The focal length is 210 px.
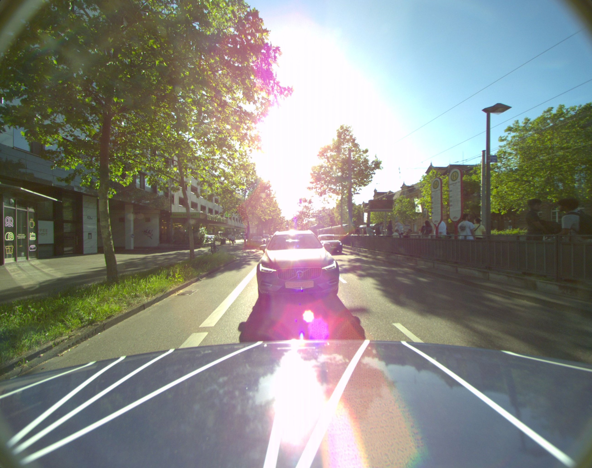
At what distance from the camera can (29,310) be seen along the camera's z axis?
406 cm

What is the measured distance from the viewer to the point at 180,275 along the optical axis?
24.2ft

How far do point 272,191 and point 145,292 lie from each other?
23185 mm

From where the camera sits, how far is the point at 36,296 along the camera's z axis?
5.67m

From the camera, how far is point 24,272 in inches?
341

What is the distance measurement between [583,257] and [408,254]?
17.9ft

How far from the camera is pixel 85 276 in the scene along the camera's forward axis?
26.7 feet

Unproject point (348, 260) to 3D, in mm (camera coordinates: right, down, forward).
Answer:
(3037, 1414, 12220)

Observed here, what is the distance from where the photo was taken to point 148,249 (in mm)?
21019

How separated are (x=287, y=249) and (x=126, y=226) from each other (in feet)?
63.7

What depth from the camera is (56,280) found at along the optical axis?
7411 mm

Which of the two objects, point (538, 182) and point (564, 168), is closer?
point (564, 168)

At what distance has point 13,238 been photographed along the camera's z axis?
9.48 m

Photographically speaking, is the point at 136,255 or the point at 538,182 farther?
the point at 538,182

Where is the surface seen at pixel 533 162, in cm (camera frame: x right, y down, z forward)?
(2500, -784, 2201)

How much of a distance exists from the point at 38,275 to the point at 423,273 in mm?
14750

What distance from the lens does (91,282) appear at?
726 cm

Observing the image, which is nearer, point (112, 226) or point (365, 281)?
point (365, 281)

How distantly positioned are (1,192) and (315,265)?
13.8m

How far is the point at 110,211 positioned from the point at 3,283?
19.7 m

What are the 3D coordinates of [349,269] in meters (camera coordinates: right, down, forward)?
(2.32, 1.48, 9.26)

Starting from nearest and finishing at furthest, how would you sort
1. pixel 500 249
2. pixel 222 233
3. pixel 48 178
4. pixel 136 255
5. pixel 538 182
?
pixel 500 249, pixel 48 178, pixel 136 255, pixel 538 182, pixel 222 233

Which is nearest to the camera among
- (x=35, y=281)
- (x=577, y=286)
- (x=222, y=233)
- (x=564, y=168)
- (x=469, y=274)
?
(x=577, y=286)
